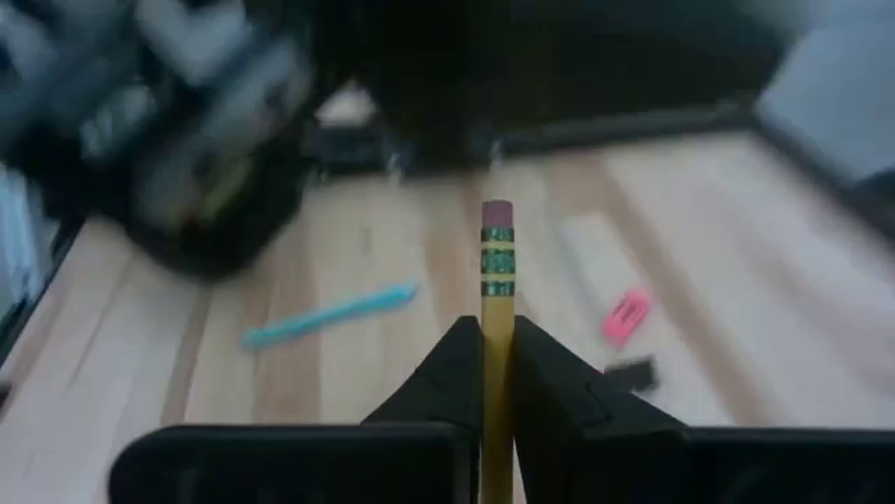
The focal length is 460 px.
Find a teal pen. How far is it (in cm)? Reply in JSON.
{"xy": [396, 296], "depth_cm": 36.5}
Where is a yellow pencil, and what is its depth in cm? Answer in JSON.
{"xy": [498, 252], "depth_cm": 10.2}
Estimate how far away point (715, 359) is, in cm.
32.2
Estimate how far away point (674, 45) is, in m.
0.079
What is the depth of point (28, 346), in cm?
34.3
